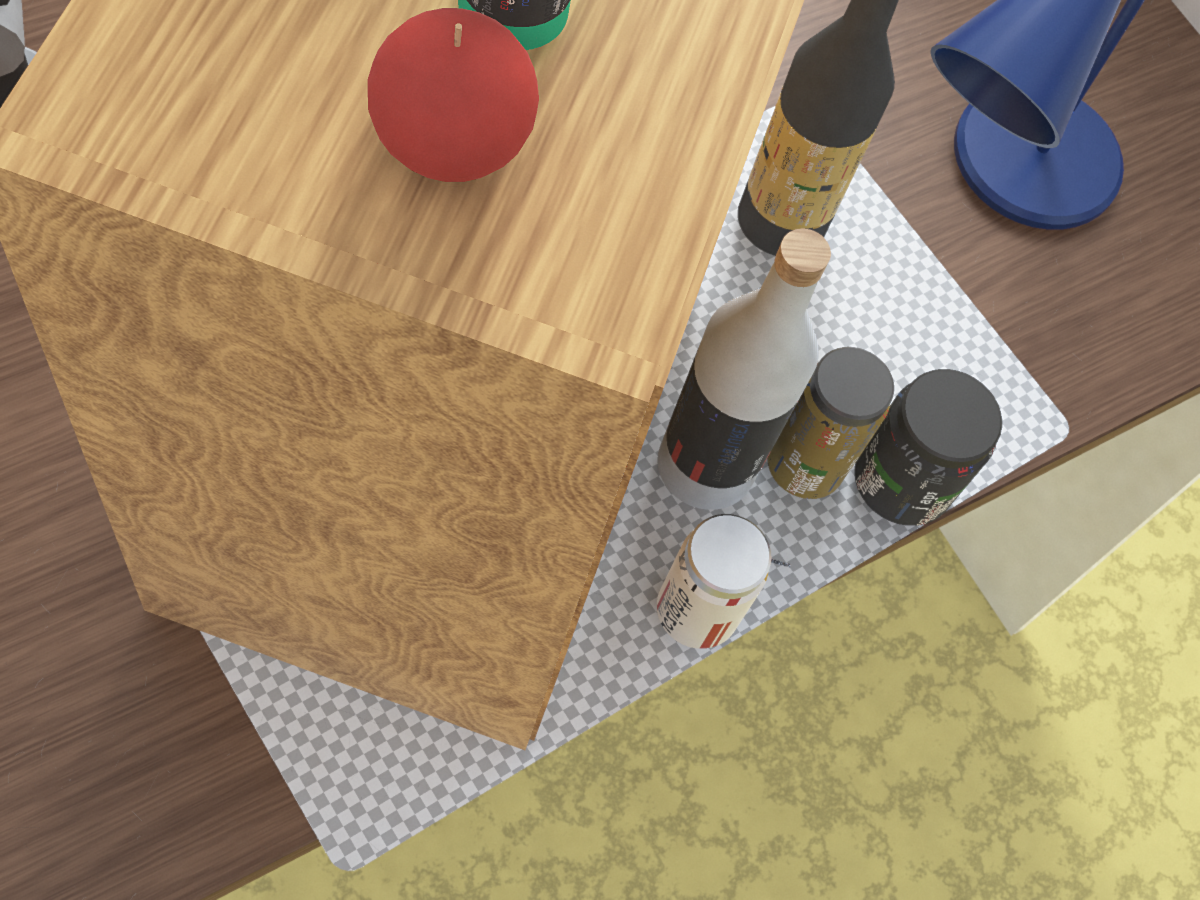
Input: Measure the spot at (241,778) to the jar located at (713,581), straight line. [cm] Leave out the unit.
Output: 34.1
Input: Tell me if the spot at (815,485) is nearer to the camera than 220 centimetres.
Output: yes
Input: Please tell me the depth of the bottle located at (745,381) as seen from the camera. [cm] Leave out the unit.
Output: 99.8
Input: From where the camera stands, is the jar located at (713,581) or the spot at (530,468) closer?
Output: spot at (530,468)
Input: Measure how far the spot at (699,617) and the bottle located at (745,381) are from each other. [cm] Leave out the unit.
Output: 17.2
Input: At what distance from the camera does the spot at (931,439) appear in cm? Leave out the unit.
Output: 108.7
